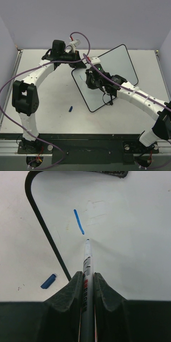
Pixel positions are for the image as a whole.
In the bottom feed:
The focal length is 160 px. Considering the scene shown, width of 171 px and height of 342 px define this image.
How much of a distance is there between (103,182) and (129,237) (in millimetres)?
82

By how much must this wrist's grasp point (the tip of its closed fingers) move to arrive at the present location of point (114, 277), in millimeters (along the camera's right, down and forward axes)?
(47, 17, 110)

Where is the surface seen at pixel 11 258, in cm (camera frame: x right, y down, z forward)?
(-18.6, 0.6, 39.4)

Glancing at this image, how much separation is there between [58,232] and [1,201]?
1.002ft

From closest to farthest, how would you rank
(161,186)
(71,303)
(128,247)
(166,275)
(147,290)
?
1. (71,303)
2. (161,186)
3. (128,247)
4. (166,275)
5. (147,290)

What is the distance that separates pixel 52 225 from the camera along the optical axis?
0.615 feet

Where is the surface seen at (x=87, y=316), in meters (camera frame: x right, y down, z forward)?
(0.001, 0.037, 0.094)

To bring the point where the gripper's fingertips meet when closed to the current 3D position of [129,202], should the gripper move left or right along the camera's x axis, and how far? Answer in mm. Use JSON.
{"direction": "right", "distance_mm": 47}

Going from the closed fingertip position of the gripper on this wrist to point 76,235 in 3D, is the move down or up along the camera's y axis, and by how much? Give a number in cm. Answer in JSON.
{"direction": "up", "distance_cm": 4.4}

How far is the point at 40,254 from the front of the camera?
14.91 inches

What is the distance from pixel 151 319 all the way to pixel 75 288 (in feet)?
0.24

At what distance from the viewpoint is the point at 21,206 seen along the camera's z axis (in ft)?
1.30

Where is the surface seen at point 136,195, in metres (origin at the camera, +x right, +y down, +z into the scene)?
(0.056, -0.066, 0.165)

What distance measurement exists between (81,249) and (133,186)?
98 mm

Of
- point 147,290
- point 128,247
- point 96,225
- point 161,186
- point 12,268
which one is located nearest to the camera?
point 161,186

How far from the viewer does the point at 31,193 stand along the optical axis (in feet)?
0.54

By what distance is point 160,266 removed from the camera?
0.793 ft

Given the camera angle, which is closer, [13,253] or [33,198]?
[33,198]

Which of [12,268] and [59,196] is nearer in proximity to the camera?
[59,196]

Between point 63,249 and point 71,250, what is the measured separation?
11mm

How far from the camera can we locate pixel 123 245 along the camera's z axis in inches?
8.47

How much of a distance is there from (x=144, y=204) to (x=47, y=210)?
0.11 m

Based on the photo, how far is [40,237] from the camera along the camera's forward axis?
38.1 cm

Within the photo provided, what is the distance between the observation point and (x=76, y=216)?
181 millimetres

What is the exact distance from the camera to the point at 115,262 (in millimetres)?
237

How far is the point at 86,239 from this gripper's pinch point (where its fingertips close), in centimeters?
6.4

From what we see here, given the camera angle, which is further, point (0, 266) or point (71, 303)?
point (0, 266)
